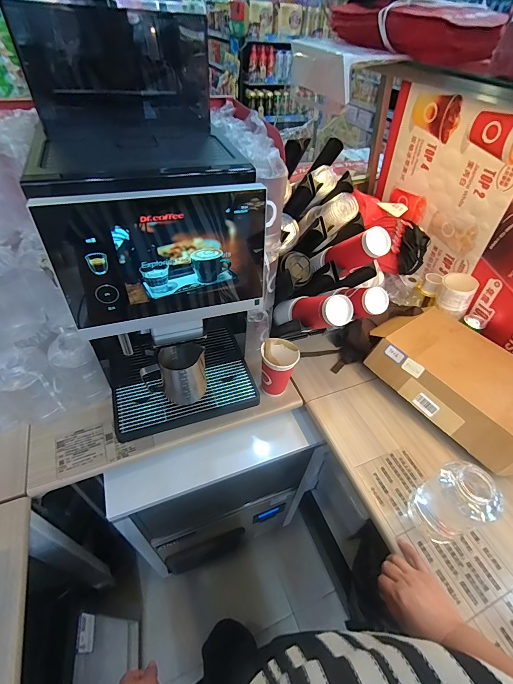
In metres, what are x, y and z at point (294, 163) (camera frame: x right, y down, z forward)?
(0.095, -0.445, 0.804)

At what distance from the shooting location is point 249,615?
1.156 metres

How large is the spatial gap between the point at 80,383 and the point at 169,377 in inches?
8.82

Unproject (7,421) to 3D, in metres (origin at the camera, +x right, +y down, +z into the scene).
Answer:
(-0.536, 0.171, 0.691)

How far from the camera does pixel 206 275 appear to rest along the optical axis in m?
0.446

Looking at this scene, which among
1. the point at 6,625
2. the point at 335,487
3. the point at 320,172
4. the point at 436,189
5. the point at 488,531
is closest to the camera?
the point at 6,625

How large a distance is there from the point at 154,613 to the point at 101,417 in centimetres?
88.6

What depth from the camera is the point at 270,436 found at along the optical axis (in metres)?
0.776

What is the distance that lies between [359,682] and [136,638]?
1.208 metres

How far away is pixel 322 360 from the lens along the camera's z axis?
0.883m

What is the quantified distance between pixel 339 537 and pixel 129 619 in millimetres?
784

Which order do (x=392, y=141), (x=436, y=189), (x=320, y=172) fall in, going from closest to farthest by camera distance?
(x=320, y=172) < (x=436, y=189) < (x=392, y=141)

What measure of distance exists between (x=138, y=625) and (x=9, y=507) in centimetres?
84.7

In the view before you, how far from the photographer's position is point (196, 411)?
68.4 centimetres

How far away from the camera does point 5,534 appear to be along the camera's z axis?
1.840 feet

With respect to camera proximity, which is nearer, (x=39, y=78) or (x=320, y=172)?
(x=320, y=172)

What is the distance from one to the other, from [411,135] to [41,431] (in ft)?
4.004

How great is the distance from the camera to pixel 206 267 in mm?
437

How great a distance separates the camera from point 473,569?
566mm

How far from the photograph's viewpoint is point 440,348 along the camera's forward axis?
31.95 inches

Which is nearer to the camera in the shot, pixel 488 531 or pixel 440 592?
pixel 440 592

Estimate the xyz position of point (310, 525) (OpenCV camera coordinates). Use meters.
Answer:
(0.218, 0.744, 1.303)

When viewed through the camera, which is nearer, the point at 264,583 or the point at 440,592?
the point at 440,592
